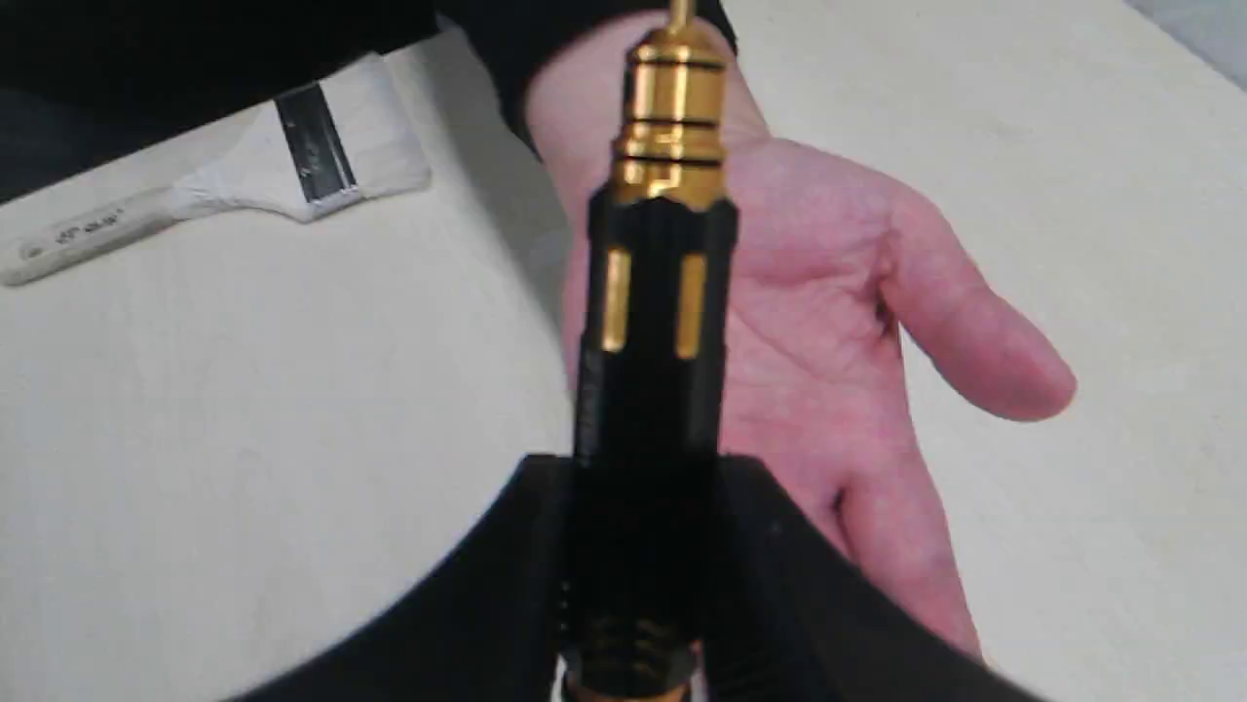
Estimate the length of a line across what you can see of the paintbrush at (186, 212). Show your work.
True size ≈ 22.4 cm
Endpoints: (24, 284), (407, 116)
Apparent size = sqrt((407 - 24)^2 + (284 - 116)^2) = 418 px
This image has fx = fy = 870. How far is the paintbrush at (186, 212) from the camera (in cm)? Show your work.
Distance from the camera = focal length * true size / apparent size = 870 * 22.4 / 418 = 46.6 cm
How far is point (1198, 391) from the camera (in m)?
0.369
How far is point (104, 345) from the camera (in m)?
0.440
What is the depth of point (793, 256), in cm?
19.9
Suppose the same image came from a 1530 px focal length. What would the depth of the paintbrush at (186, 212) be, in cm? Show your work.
Distance from the camera = focal length * true size / apparent size = 1530 * 22.4 / 418 = 82.0 cm
